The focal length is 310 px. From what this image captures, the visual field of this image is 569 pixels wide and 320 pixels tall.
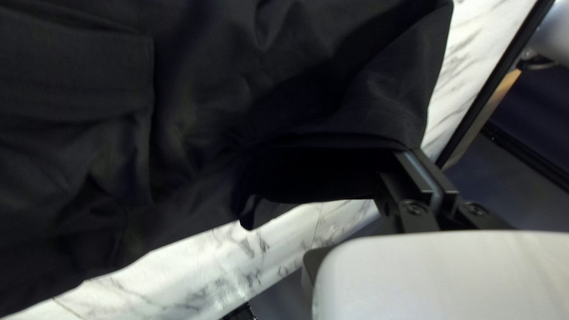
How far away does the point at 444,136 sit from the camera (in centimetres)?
56.3

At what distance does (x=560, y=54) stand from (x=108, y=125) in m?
0.569

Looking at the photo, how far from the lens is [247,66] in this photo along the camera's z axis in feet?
0.621

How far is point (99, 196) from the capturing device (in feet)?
0.589

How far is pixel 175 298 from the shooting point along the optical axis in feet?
1.291

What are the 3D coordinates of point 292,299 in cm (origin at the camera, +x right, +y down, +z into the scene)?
(2.7, 25.9, 58.6)

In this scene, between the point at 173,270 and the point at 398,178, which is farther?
the point at 173,270

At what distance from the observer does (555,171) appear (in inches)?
31.02

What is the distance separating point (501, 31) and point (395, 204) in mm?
419

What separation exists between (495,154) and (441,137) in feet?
1.390

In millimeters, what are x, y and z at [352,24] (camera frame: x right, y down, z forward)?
(51, -94, 215)

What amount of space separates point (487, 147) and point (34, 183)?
0.998m

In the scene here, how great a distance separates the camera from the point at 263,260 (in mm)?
473

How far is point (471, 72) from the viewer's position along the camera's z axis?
1.433 feet

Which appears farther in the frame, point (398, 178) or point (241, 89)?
point (241, 89)

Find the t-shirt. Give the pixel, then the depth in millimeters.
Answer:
(177, 111), 179 millimeters

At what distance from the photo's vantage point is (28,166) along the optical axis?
148mm

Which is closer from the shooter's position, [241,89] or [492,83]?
[241,89]
